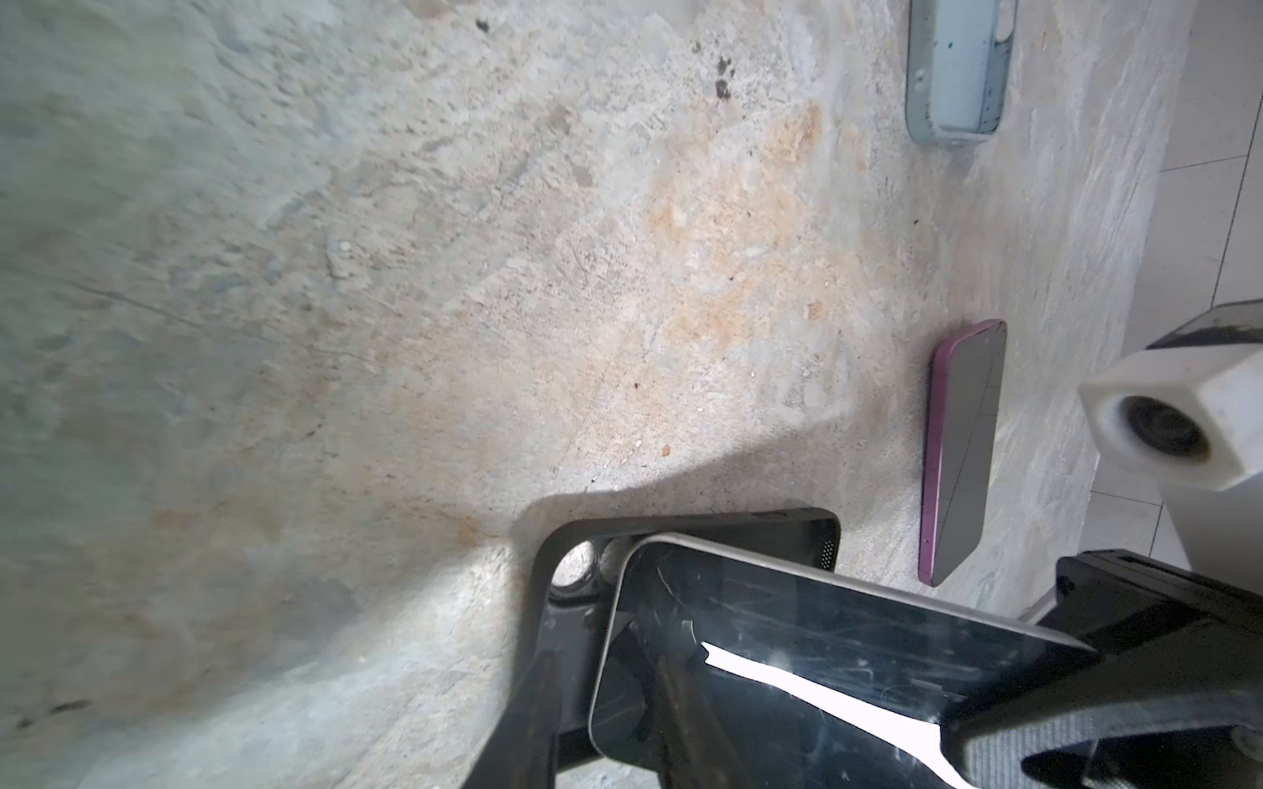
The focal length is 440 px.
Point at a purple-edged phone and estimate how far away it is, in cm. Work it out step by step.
Position in the image: (967, 368)
Opposite edges: (944, 579), (971, 326)
Size in pixels = sqrt((971 - 944)^2 + (579 - 326)^2) = 254 px
True size: about 15.0 cm
Distance = focal length * true size / size in pixels = 440 * 15.0 / 254 = 26.0 cm
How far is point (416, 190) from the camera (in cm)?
9.8
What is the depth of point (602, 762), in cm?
15.5
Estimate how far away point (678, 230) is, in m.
0.14
